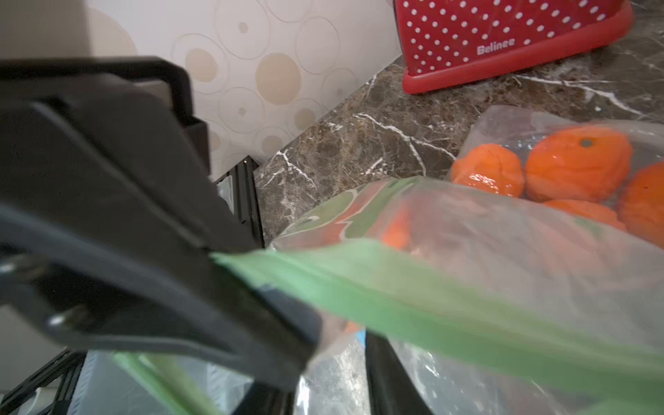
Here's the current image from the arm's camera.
<question>Say whether the orange near <577, 165> is less than 10 centimetres from the pincer tips. Answer yes or no.</question>
<answer>no</answer>
